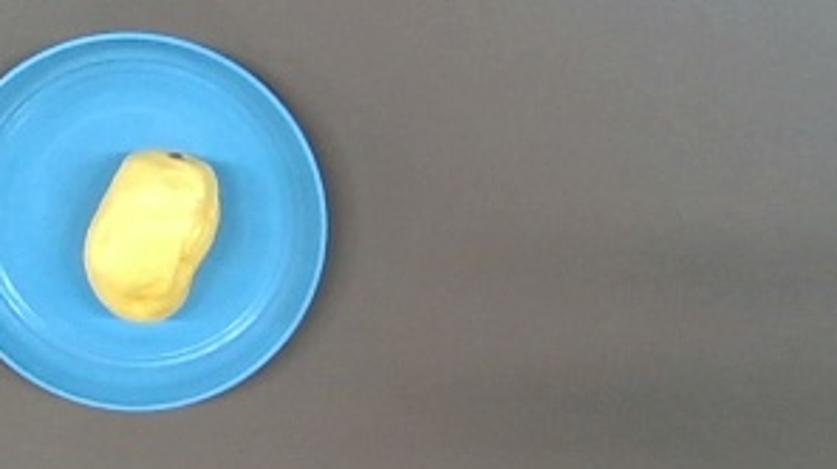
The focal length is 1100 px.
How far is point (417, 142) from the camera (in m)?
0.573
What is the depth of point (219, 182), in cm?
57.3
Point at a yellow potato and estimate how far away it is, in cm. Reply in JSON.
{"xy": [151, 230], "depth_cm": 53.5}
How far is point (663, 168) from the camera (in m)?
0.576
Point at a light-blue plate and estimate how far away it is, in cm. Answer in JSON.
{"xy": [38, 151], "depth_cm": 56.8}
